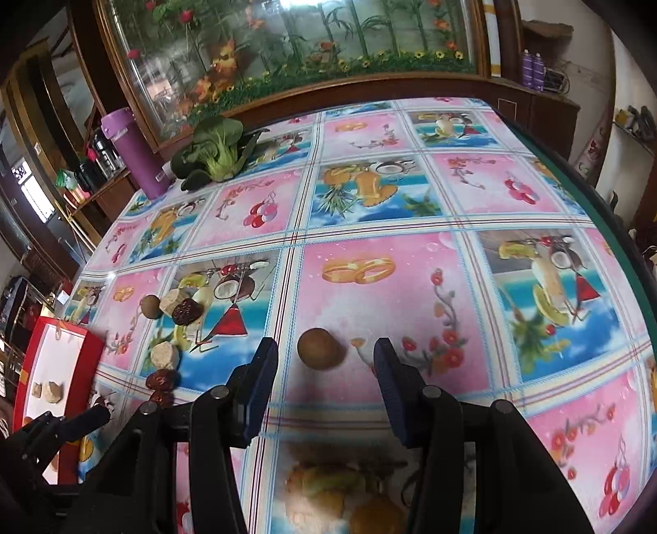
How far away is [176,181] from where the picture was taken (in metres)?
0.441

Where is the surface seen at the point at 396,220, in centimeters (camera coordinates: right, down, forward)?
(6.1, -4.9, 20.9)

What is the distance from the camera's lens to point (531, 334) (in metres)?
0.121

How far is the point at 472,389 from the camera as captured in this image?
0.378 feet

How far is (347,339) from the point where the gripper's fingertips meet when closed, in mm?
28

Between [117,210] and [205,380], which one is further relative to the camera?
[117,210]

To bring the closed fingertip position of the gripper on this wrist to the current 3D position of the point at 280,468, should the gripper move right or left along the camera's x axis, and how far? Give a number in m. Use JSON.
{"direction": "left", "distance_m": 0.027}

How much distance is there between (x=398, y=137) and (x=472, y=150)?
10.8cm

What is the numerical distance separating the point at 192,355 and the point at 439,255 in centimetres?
20.3

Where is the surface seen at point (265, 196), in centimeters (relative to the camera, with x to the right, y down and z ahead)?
(-7.2, -9.6, 28.3)

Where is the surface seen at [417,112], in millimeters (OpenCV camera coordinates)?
(156, -281, 342)

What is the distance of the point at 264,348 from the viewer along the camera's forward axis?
111mm

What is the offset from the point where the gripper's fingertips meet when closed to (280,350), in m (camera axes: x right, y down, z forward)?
(-0.031, 0.011, 0.030)

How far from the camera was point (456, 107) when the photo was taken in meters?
0.331

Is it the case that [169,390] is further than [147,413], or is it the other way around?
[169,390]

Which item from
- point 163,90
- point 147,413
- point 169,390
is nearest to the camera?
point 147,413

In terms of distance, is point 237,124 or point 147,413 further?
point 237,124

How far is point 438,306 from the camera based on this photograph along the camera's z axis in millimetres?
153

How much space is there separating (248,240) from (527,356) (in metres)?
0.250

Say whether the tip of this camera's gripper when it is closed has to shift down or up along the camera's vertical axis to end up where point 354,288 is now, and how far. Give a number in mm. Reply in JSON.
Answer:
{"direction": "up", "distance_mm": 29}

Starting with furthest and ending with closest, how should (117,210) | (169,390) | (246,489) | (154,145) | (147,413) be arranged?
(117,210) > (154,145) > (169,390) > (246,489) > (147,413)

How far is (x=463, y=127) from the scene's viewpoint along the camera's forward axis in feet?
0.994

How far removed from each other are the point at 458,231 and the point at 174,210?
39.0 cm

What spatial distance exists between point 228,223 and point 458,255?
23.5cm

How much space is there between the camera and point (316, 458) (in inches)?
4.42

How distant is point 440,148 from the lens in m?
0.277

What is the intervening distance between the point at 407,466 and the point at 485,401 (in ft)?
0.182
